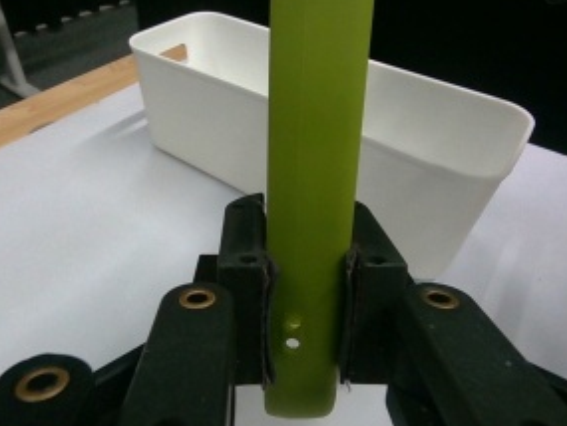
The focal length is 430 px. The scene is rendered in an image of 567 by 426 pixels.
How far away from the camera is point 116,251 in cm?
29.0

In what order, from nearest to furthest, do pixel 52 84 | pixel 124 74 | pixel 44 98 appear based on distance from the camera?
pixel 44 98, pixel 124 74, pixel 52 84

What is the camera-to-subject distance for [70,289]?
0.26 m

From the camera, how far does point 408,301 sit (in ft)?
0.24

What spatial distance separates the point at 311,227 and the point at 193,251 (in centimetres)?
22.8

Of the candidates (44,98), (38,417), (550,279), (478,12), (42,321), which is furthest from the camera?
(478,12)

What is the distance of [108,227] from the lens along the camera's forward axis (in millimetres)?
305

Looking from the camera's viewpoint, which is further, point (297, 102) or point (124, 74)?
point (124, 74)

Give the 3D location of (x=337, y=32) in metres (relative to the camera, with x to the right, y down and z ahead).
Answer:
(0.008, -0.028, 0.069)

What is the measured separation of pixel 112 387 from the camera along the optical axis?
2.49 inches

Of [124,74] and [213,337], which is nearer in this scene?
[213,337]

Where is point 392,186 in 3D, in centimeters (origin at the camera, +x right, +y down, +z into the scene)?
(6.2, -1.5, 25.2)

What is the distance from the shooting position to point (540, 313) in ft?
0.94

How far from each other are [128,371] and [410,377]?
1.82 inches

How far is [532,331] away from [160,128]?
0.993 feet

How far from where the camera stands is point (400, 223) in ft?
0.87

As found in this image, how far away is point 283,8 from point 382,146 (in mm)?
181

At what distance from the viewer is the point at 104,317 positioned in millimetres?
252

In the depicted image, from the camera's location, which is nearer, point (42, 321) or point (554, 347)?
point (42, 321)

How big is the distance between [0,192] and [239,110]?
202 mm

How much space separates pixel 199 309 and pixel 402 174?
0.640 feet

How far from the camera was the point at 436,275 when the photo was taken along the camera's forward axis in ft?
0.95

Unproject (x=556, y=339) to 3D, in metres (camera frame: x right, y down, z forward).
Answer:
(0.165, 0.077, 0.273)
